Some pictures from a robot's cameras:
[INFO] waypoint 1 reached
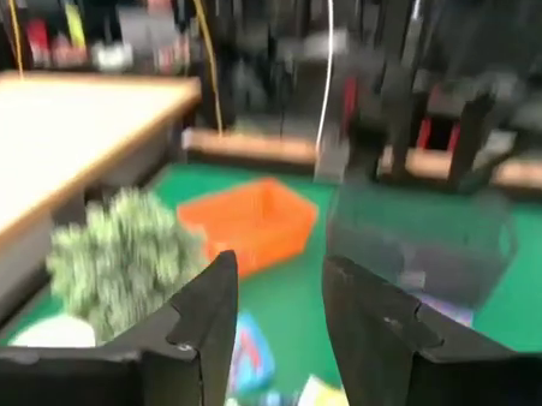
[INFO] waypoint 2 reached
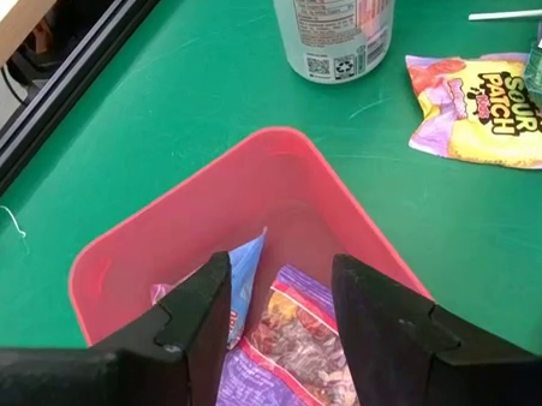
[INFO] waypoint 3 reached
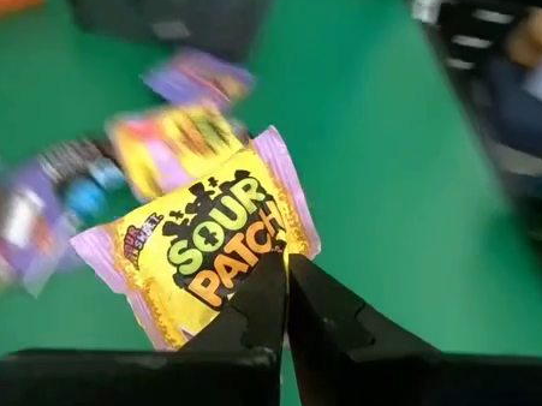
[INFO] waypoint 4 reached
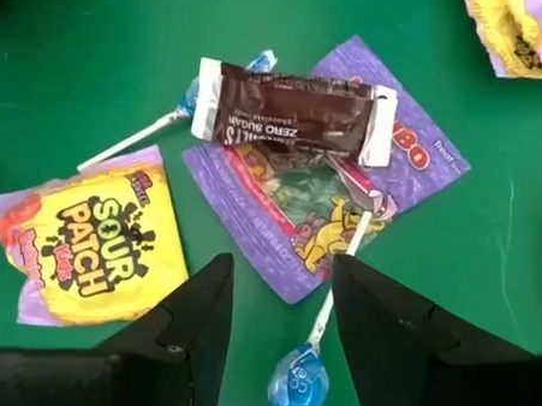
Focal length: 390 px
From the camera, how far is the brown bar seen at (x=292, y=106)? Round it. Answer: 15 cm.
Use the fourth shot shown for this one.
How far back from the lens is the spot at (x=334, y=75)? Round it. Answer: 17 cm.
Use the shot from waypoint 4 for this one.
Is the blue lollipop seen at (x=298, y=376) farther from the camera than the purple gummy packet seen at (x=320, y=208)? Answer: No.
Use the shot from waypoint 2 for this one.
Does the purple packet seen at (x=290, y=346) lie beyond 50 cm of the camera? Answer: No.
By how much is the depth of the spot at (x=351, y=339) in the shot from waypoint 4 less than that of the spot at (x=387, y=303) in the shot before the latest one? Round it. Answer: 18 cm.
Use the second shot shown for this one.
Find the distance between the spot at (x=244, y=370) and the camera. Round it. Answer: 20 cm.
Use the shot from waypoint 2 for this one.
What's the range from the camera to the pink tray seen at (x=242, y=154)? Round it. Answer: 18 cm.
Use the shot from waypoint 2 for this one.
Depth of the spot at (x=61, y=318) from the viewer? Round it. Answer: 24 cm.
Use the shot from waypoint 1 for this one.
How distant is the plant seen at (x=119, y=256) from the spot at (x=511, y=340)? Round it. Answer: 39 cm.
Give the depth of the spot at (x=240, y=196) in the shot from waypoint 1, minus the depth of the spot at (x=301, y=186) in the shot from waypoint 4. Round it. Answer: 39 cm.
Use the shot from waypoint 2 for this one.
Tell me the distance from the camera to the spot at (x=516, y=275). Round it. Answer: 20 cm.
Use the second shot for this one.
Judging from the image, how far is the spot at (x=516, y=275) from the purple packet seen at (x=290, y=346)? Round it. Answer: 12 cm.
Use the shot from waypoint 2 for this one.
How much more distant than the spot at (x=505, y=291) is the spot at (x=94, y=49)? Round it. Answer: 10 cm.
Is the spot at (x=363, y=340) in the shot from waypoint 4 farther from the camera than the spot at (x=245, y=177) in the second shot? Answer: No.
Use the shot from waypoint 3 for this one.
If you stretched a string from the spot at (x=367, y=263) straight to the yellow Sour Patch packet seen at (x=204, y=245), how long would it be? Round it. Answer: 20 cm.
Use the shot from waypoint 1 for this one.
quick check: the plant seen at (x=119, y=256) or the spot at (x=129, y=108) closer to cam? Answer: The plant seen at (x=119, y=256).
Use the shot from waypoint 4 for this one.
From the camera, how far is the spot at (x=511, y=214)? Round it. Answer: 16 cm.
